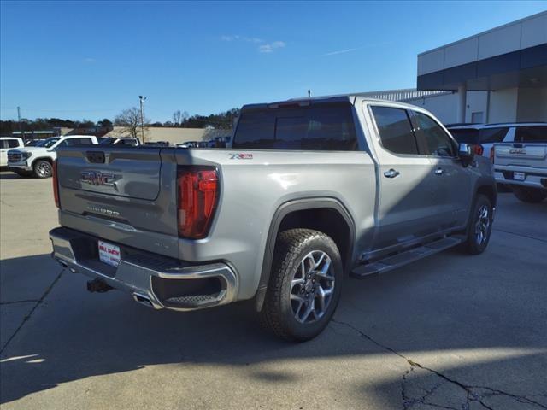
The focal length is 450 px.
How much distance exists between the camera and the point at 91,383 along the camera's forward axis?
310 centimetres

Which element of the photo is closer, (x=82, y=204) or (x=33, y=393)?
(x=33, y=393)

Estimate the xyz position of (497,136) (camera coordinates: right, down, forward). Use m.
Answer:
(5.90, -1.81, 11.93)

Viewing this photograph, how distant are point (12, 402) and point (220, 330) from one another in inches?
62.8

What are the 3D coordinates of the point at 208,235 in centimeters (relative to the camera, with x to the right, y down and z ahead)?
(-40, 19, 281)

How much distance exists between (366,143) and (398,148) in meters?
0.59

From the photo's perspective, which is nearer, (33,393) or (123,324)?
(33,393)

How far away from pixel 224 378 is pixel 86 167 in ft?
6.15

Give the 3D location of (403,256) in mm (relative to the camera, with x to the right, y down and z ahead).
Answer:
(1316, 522, 4578)

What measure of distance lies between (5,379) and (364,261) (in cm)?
299

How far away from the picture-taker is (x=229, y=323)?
13.3 ft

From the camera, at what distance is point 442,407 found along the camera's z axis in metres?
2.75

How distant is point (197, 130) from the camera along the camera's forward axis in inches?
3054

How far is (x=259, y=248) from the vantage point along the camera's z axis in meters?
3.08

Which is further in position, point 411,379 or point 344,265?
point 344,265

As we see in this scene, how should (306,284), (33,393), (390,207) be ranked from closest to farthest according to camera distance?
(33,393)
(306,284)
(390,207)

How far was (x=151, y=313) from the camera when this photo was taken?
426cm

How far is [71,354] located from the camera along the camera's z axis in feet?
11.5

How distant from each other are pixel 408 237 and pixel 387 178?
84cm

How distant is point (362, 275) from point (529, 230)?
5.40 meters

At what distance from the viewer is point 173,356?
11.4 feet

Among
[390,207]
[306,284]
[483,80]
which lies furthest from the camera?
[483,80]

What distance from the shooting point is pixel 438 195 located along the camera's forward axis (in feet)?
16.6
